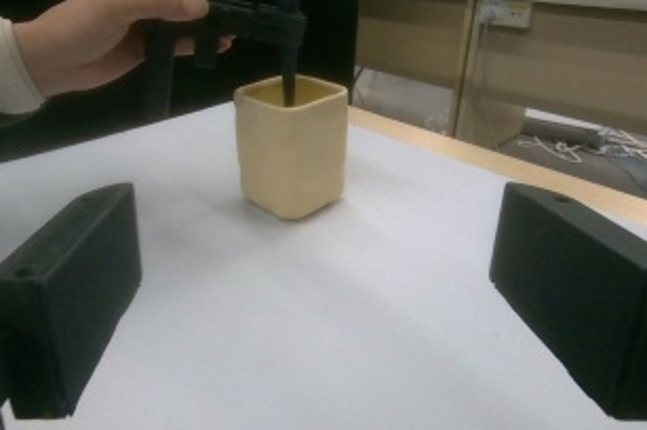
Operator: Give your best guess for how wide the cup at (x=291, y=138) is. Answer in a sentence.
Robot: I'd say 0.094 m.
